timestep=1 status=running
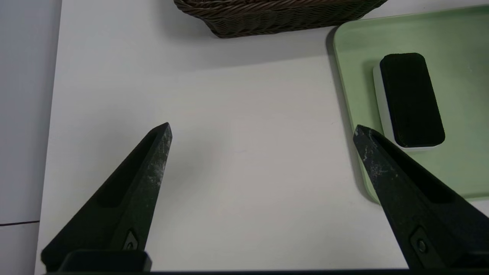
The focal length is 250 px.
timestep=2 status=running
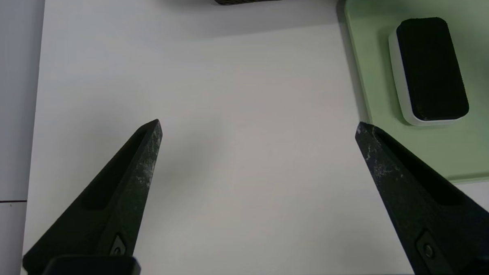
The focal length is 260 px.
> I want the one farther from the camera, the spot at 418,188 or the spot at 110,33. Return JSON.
{"value": "spot at 110,33"}
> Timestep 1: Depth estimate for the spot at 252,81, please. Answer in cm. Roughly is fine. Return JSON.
{"value_cm": 36}
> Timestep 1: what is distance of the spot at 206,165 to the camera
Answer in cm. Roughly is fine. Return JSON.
{"value_cm": 33}
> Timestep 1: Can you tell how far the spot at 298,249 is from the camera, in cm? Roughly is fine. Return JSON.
{"value_cm": 30}
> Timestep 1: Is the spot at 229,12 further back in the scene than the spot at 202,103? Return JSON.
{"value": false}
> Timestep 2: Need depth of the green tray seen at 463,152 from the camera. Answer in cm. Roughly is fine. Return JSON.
{"value_cm": 30}
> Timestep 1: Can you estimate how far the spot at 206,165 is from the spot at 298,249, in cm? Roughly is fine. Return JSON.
{"value_cm": 15}
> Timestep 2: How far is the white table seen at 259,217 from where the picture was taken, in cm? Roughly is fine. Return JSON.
{"value_cm": 30}
